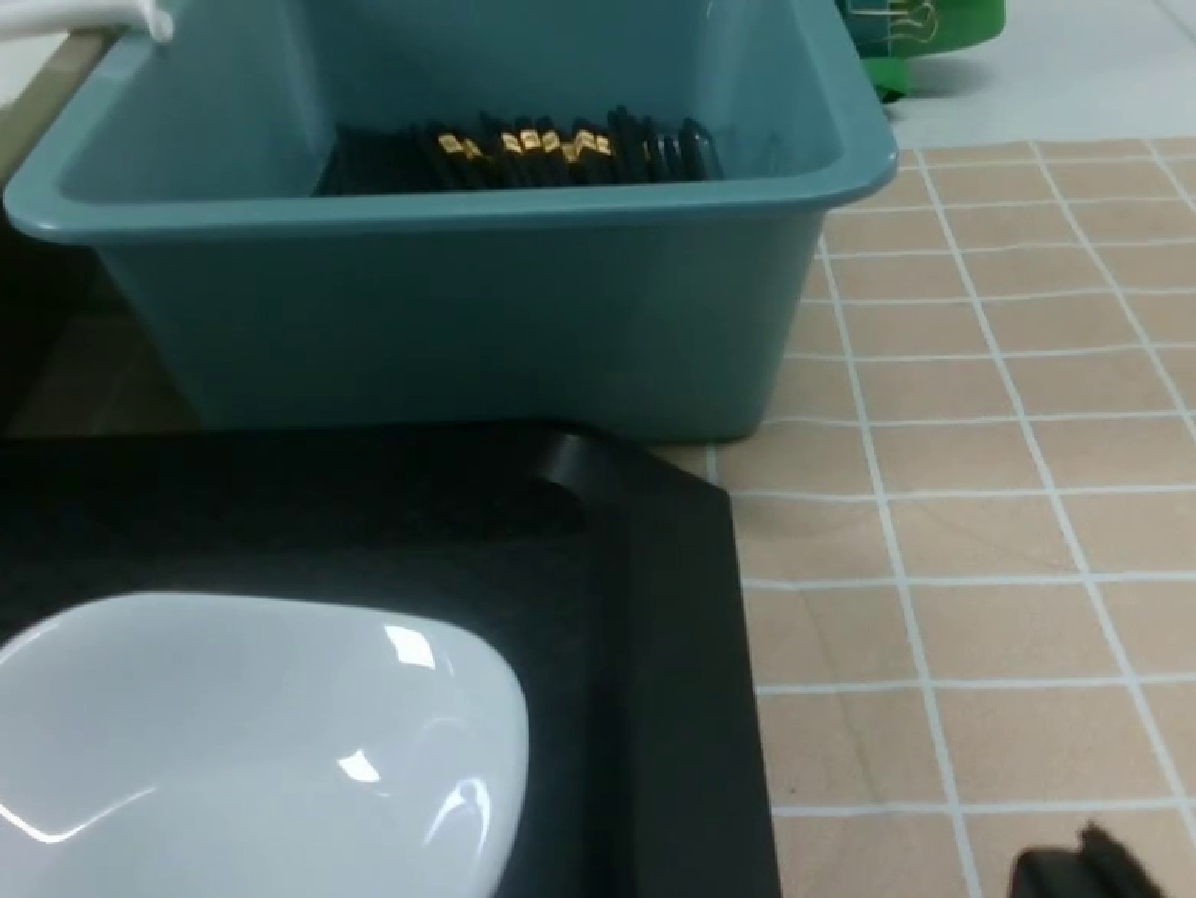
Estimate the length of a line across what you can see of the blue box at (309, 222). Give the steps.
Physical size: about 19.6 cm
Edges: (13, 222), (822, 222)
Apparent size = 822 - 13 = 809 px
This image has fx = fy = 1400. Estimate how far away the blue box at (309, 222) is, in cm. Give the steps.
Depth = focal length * physical size / apparent size = 1400 * 19.6 / 809 = 33.9 cm
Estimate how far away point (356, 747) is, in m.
0.295
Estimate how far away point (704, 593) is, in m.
0.306
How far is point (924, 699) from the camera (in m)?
0.326
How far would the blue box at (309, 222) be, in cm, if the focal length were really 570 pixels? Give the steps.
Depth = focal length * physical size / apparent size = 570 * 19.6 / 809 = 13.8 cm
